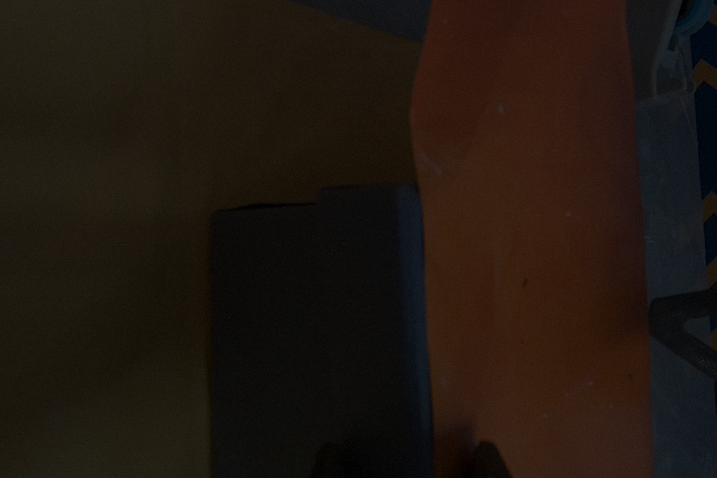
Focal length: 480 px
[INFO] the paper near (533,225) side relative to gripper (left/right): Right.
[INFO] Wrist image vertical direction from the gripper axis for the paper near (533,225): Up.
